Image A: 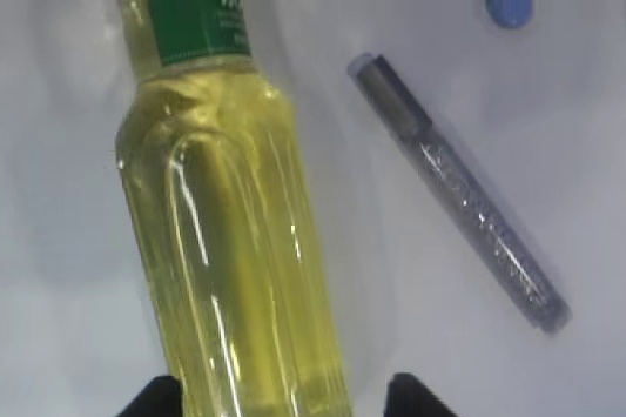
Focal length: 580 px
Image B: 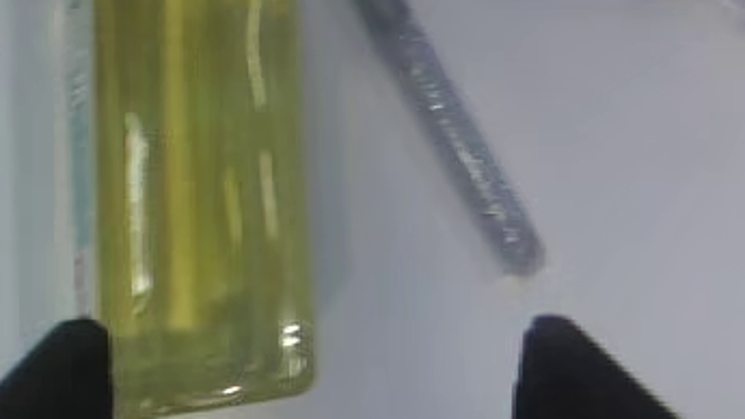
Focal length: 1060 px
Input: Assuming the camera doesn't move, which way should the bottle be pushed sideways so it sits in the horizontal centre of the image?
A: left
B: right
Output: B
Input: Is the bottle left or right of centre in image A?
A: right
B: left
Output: B
